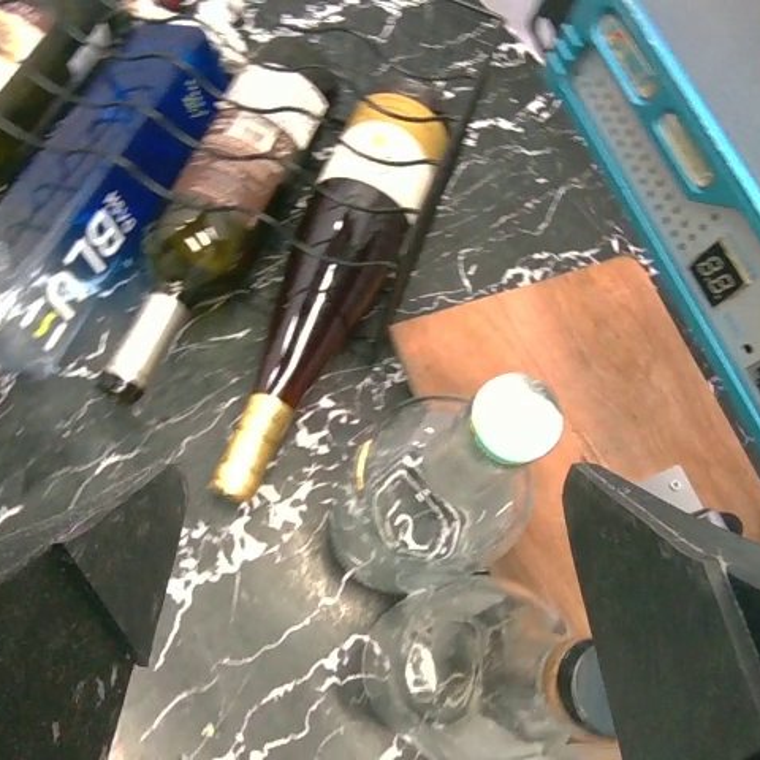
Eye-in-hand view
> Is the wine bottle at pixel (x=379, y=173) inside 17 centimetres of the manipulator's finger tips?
No.
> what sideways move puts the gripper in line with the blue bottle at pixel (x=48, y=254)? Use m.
Around 0.194 metres to the left.
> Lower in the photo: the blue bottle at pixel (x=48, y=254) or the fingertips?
The fingertips are lower in the photo.
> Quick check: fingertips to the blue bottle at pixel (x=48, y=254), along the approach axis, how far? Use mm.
Looks like 244 millimetres.
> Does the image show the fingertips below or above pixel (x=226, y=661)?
The fingertips appear above pixel (x=226, y=661) in the image.
